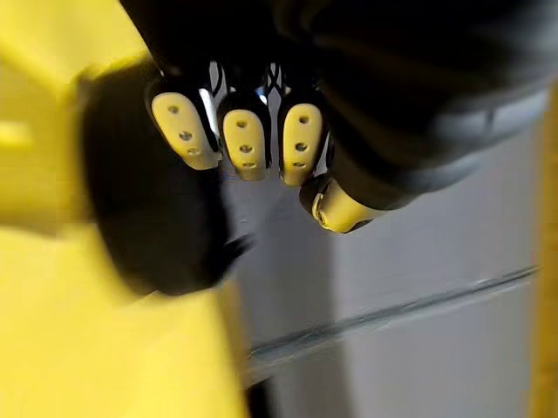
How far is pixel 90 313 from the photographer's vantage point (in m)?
0.132

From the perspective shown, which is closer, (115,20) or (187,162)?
(187,162)

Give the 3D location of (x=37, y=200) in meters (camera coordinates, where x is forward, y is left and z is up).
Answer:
(0.111, 0.104, 0.006)

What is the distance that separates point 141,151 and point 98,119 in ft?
0.086

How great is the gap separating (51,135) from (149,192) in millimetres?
53

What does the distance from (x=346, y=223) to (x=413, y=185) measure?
0.125 ft

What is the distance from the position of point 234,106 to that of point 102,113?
0.367 feet

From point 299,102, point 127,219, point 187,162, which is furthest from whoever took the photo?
point 127,219

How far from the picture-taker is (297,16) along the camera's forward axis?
0.174 feet

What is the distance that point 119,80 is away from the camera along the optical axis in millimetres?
159

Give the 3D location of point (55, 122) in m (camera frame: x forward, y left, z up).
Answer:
(0.130, 0.113, 0.046)

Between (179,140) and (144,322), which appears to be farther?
(144,322)

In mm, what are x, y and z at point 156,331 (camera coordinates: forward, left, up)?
(191, 93, -83)

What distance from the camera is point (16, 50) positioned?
0.363 ft

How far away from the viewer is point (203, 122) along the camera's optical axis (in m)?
0.094

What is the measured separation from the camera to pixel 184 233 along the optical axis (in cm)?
18.8

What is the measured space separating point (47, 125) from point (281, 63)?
0.120 meters

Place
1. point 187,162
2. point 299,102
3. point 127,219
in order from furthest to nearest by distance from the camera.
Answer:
point 127,219 → point 187,162 → point 299,102

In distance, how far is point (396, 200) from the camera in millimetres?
73

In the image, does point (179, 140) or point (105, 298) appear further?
point (105, 298)

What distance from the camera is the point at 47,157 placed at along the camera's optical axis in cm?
12.1

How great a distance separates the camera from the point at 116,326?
151 mm

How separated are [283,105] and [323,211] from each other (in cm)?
4.3
